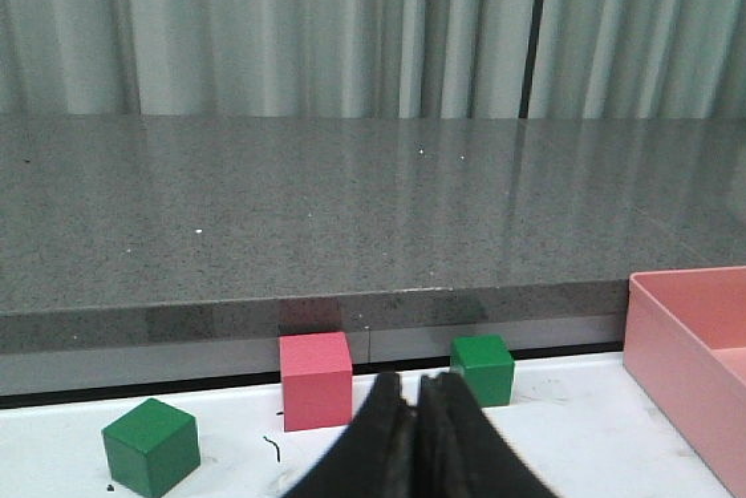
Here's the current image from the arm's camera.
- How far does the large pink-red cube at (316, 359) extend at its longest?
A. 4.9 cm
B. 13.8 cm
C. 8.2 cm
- C
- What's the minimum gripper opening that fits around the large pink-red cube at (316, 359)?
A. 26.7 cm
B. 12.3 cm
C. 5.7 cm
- C
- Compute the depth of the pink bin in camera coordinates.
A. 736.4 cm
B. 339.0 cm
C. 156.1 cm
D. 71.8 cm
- D
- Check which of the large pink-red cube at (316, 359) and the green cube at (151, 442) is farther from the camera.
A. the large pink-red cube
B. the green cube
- A
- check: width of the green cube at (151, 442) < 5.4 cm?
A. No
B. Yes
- A
